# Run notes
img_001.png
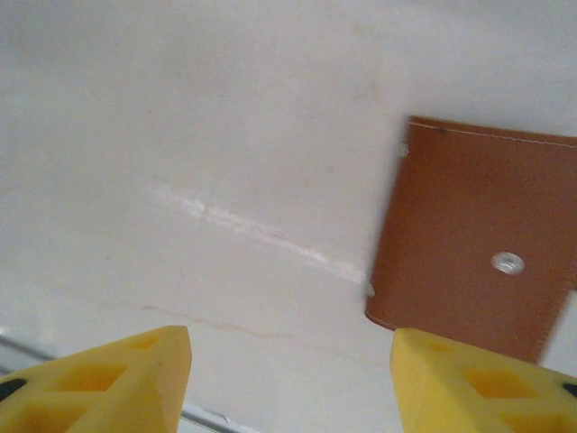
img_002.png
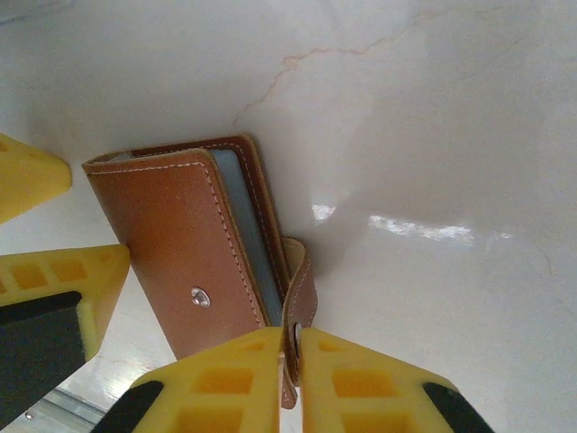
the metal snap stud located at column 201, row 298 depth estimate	12.8 cm
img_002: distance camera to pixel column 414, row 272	11.9 cm
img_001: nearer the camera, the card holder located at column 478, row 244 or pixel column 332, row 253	the card holder located at column 478, row 244
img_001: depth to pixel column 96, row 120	18.8 cm
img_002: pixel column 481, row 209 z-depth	10.1 cm
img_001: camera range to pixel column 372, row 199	18.0 cm
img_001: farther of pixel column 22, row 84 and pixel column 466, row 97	pixel column 22, row 84
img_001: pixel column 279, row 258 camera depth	19.8 cm
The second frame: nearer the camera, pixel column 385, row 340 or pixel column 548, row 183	pixel column 548, row 183
